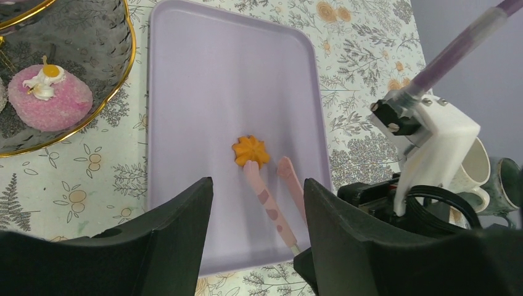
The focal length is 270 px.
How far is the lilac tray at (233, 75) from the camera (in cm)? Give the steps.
Real size ≈ 22.3 cm
Edge pixels: (148, 138), (325, 138)
Apparent size = 325 - 148 = 177 px
Depth = focal length · real size / apparent size = 270 · 22.3 / 177 = 34.0 cm
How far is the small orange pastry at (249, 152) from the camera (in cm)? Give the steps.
Real size ≈ 3.6 cm
Edge pixels: (235, 156), (264, 149)
Apparent size = √((264 - 235)² + (156 - 149)²) = 30 px
Depth = focal length · real size / apparent size = 270 · 3.6 / 30 = 32.4 cm
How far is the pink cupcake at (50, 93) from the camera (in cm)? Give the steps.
Real size ≈ 5.4 cm
Edge pixels: (27, 125), (67, 72)
Apparent size = √((67 - 27)² + (125 - 72)²) = 66 px
Depth = focal length · real size / apparent size = 270 · 5.4 / 66 = 22.1 cm
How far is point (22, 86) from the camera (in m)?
0.206
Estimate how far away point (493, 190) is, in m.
0.391
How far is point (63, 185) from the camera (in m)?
0.233
